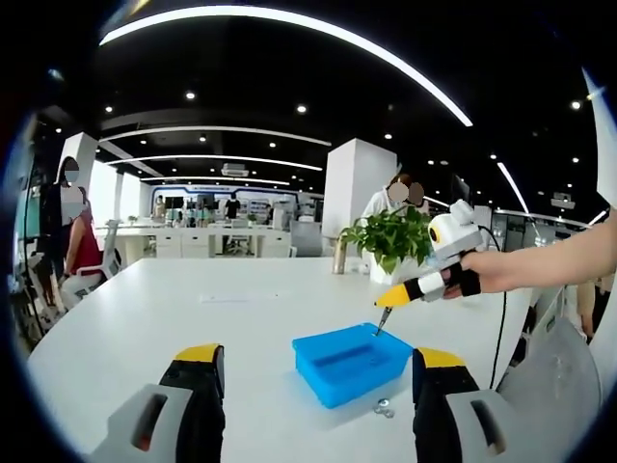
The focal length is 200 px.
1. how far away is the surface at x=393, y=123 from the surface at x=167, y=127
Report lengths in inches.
About 149.1 inches.
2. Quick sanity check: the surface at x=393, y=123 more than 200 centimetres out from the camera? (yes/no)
Yes.
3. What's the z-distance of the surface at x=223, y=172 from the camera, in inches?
183.2 inches from the camera.
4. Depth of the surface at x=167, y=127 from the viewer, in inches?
90.4 inches.
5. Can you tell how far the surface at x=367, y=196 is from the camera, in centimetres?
Depth: 308.7 centimetres.
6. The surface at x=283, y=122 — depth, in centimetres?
Roughly 278.9 centimetres from the viewpoint.
